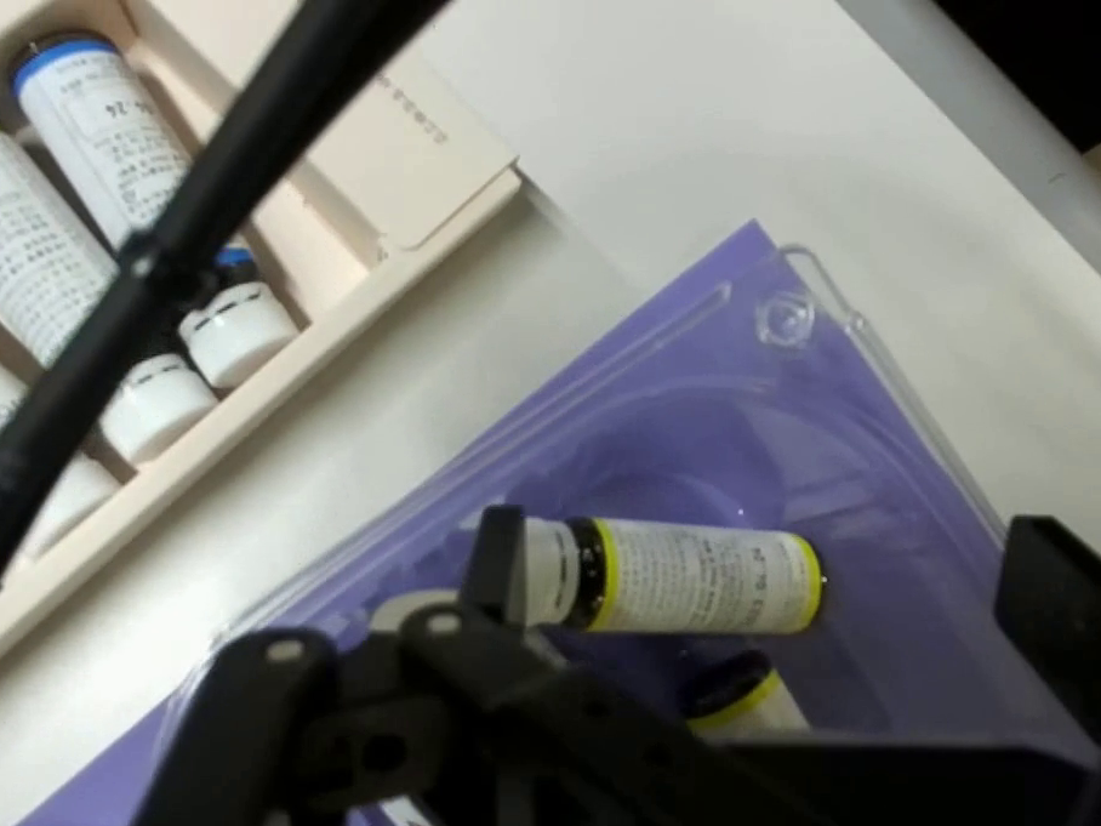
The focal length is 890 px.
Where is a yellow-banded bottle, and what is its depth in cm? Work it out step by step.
Pixel: (707, 576)
Edge pixels: (673, 634), (676, 525)
Apparent size = sqrt((676 - 673)**2 + (634 - 525)**2) = 109 px
Real size ~ 2.3 cm
Depth = focal length * real size / apparent size = 890 * 2.3 / 109 = 18.8 cm
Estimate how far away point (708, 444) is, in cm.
22.7
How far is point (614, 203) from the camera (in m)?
0.231
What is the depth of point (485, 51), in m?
0.229
